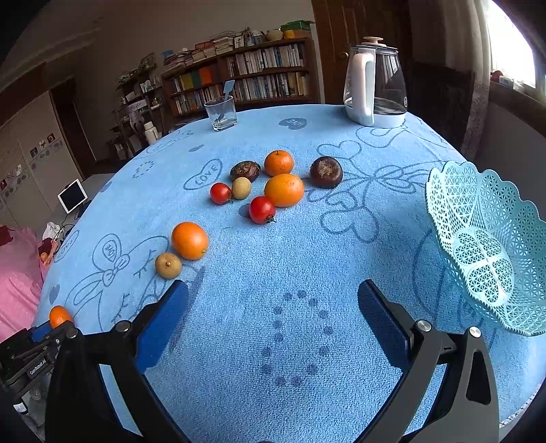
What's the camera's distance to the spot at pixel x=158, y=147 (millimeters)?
469

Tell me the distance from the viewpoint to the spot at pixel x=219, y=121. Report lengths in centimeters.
47

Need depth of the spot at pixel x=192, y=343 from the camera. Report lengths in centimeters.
14

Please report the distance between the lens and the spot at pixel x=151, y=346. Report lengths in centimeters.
6

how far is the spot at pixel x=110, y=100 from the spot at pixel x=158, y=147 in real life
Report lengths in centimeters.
349

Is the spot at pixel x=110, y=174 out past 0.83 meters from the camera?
Yes

